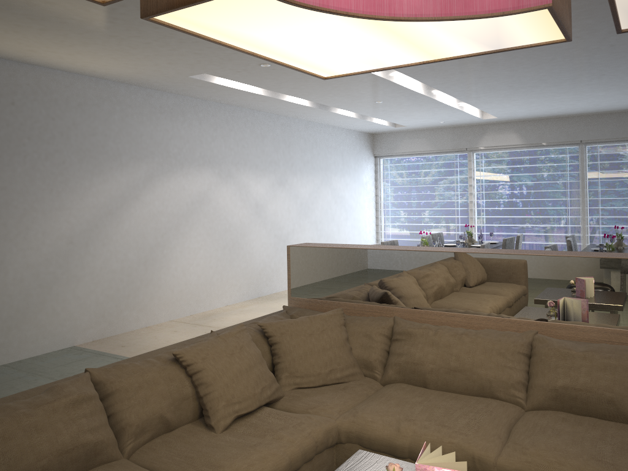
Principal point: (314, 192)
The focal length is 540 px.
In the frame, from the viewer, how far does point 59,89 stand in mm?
4878

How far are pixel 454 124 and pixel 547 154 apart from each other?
1.55m

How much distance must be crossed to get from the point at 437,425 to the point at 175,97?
485cm

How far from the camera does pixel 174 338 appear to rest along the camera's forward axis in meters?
5.13

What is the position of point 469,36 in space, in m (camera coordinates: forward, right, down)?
(2.07, 0.59, -0.60)

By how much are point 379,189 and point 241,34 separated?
27.8ft

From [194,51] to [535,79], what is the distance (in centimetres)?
353

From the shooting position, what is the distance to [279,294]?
7447mm

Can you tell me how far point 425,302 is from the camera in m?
2.92

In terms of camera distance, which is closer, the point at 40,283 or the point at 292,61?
the point at 292,61

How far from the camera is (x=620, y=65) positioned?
5.14 metres

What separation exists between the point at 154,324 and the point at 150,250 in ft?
2.56

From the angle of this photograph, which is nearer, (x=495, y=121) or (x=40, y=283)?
(x=40, y=283)

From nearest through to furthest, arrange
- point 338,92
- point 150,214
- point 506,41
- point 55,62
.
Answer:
point 506,41, point 55,62, point 150,214, point 338,92

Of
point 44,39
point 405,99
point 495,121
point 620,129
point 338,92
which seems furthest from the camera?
point 495,121

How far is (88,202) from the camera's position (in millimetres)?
5103

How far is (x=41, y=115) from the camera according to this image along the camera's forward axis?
4733mm

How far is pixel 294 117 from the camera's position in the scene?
7.97 meters

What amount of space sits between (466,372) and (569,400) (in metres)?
0.43

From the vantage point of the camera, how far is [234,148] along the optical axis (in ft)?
22.6

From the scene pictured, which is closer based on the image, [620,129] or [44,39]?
[44,39]

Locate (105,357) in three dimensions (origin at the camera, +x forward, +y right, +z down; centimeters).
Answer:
(456, -176, 138)

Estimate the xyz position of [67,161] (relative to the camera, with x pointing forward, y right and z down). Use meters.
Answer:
(4.93, -2.24, -0.28)
